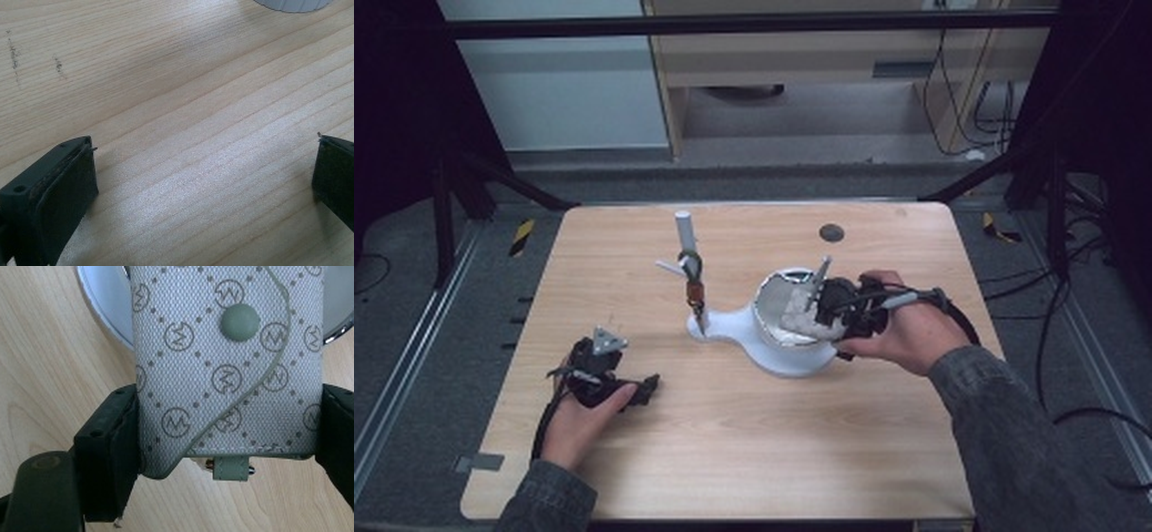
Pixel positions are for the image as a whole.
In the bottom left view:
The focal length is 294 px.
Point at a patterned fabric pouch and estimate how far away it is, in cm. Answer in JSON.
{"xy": [226, 338], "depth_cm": 8.0}
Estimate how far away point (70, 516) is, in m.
0.051
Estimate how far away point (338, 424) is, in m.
0.080
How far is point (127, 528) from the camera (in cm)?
21.1
